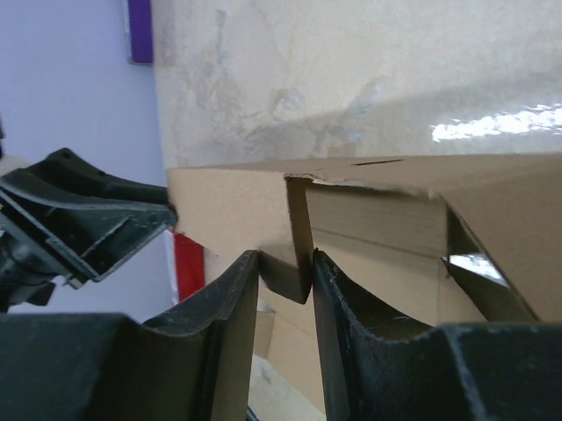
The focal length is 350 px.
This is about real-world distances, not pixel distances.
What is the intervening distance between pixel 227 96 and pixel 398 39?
232mm

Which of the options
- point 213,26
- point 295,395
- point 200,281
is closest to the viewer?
point 295,395

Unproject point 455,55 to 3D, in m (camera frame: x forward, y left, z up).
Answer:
(0.153, -0.075, 0.072)

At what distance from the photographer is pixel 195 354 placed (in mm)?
50

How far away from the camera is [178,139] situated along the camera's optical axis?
0.56 m

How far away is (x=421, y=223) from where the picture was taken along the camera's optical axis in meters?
0.18

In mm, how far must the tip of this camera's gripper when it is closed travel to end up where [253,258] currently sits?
21

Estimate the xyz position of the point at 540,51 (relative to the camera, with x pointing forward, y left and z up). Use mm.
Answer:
(125, -93, 60)

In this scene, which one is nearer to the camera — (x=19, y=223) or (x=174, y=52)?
(x=19, y=223)

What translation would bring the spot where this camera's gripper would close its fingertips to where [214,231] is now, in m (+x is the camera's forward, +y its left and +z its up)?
(0.038, 0.038, 0.010)

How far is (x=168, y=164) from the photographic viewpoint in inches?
25.46

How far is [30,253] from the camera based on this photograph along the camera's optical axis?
272mm

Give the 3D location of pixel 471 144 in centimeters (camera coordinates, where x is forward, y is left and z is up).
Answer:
(15.1, -8.1, 3.2)

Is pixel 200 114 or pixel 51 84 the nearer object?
pixel 200 114

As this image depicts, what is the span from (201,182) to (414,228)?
0.387ft

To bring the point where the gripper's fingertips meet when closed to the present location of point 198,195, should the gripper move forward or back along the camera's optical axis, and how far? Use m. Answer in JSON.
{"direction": "forward", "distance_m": 0.053}

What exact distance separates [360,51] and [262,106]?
0.13m

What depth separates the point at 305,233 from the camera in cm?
12.8

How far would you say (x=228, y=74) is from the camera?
365 millimetres

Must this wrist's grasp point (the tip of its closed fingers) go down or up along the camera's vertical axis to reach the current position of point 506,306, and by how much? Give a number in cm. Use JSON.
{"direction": "down", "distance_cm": 2.0}

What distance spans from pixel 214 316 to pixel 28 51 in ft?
2.43

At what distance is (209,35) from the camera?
1.311ft

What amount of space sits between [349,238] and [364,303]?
141 millimetres

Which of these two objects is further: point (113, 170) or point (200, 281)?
point (113, 170)

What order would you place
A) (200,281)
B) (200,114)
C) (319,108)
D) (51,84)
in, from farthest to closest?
(51,84), (200,281), (200,114), (319,108)

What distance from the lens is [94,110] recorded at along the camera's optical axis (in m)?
0.65

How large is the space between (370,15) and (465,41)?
0.213 feet
